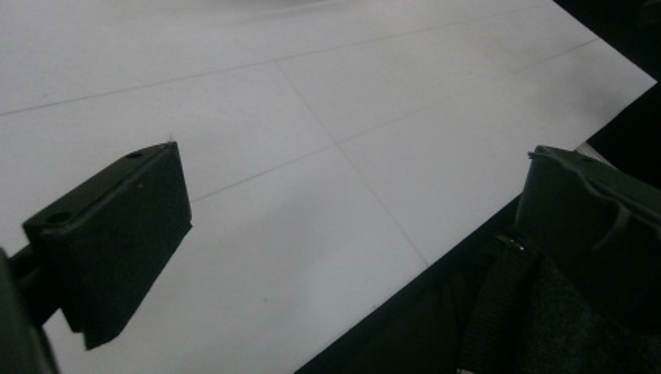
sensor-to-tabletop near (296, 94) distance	26.7 centimeters
